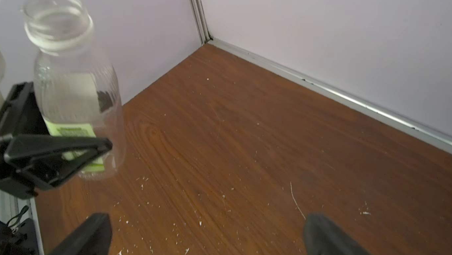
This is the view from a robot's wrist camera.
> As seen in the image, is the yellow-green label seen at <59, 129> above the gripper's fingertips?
Yes.
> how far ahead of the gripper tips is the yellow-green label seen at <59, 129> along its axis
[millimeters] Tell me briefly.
The yellow-green label seen at <59, 129>: 100mm.
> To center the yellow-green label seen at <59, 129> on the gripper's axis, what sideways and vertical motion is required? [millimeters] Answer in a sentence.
Move the gripper 123mm to the left and 23mm down.
